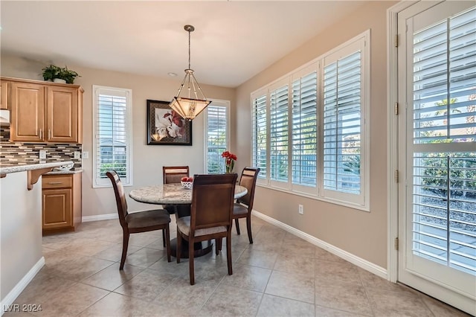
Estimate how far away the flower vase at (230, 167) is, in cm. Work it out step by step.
Opposite edges: (229, 158), (229, 173)
True size ≈ 29.2 cm
Size in pixels = 173 - 158 = 15 px
Focal length ≈ 230 px
Depth = focal length × true size / size in pixels = 230 × 29.2 / 15 = 447.7 cm
